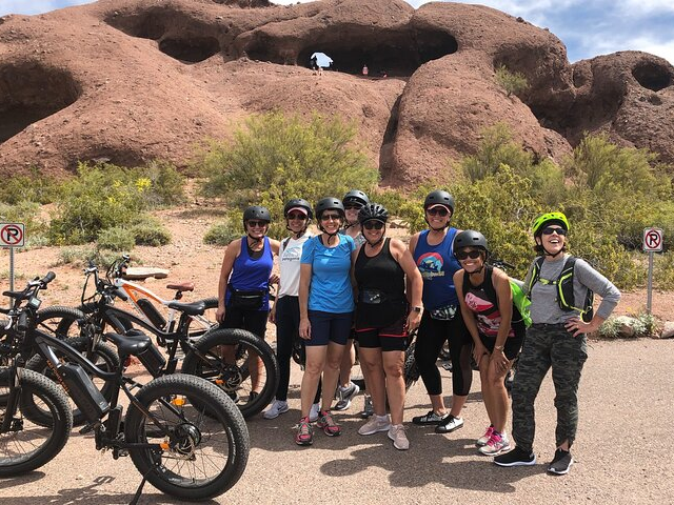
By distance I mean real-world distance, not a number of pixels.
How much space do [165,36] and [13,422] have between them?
37.0 meters

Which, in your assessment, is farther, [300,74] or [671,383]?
[300,74]

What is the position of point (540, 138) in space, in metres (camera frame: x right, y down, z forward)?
(11.78, -6.60, 31.78)

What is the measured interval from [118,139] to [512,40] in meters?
24.8

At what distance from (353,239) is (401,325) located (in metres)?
1.04

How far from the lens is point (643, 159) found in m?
26.2

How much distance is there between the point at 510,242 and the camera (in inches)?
385

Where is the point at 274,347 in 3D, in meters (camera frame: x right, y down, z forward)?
(-0.76, 1.15, 6.69)

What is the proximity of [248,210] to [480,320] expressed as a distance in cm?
228

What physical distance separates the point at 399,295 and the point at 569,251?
25.9 feet

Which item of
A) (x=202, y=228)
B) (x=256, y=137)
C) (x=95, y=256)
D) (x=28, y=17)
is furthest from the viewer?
(x=28, y=17)

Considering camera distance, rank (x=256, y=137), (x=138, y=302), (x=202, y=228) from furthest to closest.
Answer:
(x=256, y=137) > (x=202, y=228) > (x=138, y=302)

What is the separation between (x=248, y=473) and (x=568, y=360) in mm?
2373

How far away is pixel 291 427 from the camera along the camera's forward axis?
4.78m

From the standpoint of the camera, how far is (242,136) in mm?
19455

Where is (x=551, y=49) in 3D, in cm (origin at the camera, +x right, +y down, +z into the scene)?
(1416, -1340, 3633)

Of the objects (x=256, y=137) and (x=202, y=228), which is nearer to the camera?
(x=202, y=228)

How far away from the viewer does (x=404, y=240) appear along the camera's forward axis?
1472cm

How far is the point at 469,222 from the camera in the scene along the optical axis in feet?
33.1

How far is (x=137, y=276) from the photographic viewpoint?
33.6 ft

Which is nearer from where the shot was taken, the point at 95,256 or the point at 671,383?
the point at 671,383

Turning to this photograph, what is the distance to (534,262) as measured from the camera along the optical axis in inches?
158

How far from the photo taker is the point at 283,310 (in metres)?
4.95
